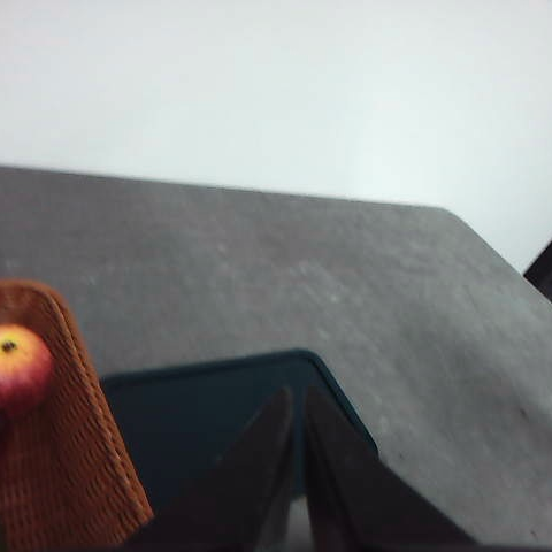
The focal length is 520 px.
In the image, the sideways direction toward the brown wicker basket at pixel x=66, y=491 for the gripper is left.
Horizontally, the red apple-like fruit at pixel x=2, y=367 falls on this side of the gripper in the photo: left
The vertical direction in the picture that takes the red apple-like fruit at pixel x=2, y=367 to the brown wicker basket at pixel x=66, y=491 is down.
